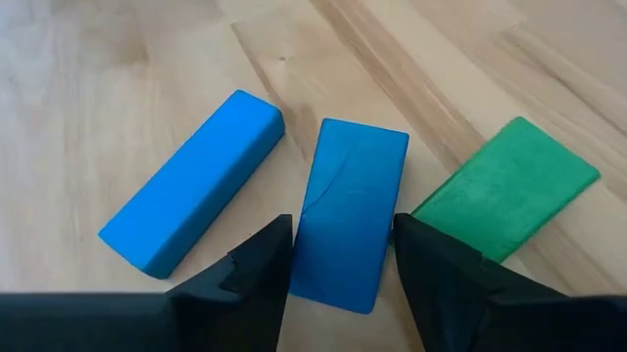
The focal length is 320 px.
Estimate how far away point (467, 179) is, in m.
0.095
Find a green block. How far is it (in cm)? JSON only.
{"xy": [523, 176], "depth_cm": 9.3}
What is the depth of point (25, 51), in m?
0.161
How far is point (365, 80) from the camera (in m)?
0.139
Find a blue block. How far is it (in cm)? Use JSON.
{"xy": [153, 231], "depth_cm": 9.7}
